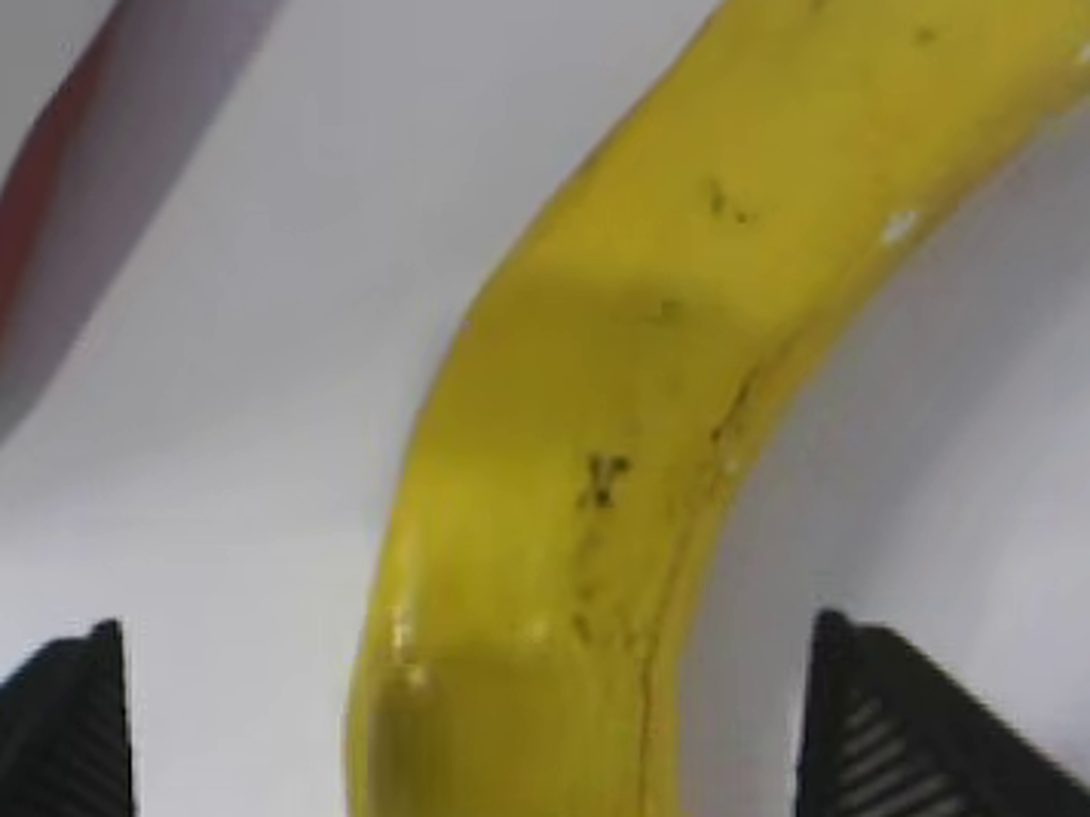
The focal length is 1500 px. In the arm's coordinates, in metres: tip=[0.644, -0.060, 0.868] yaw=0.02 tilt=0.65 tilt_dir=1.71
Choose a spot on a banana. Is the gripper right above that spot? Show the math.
Banana: at (711, 347)
Spot straight below the gripper: (472, 727)
Gap right in the image ≈ 0.024 m
Gap up in the image ≈ 0.036 m
Image right, in the arm's axes = (cos(yaw), sin(yaw)) = (cos(0.02), sin(0.02)) = (1.000, 0.020)
Image up, in the arm's axes = (-sin(yaw), cos(yaw)) = (-0.020, 1.000)
Move = gap right · image right + gap up · image up = 0.024 · (1.000, 0.020) + 0.036 · (-0.020, 1.000) = (0.023, 0.036) m
New position = tip + move = (0.644, -0.060) + (0.023, 0.036) = (0.667, -0.024) m
Length of the move = √(0.023² + 0.036²) = 0.043 m
Lined up (within 0.02 m)? 0.043 ≥ 0.02, so no
